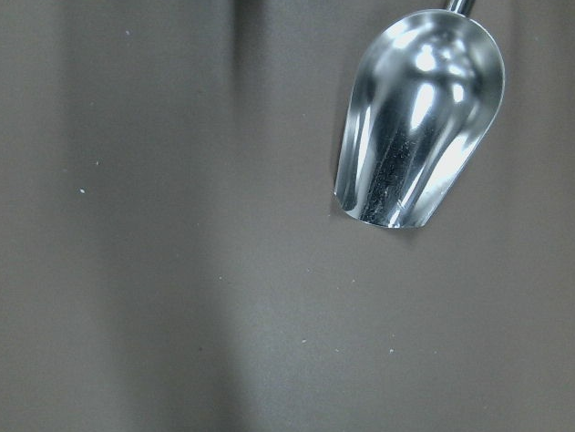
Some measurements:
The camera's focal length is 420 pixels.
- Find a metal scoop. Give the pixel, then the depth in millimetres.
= column 418, row 120, 287 millimetres
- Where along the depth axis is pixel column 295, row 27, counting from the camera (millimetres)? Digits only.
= 305
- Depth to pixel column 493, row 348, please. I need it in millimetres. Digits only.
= 333
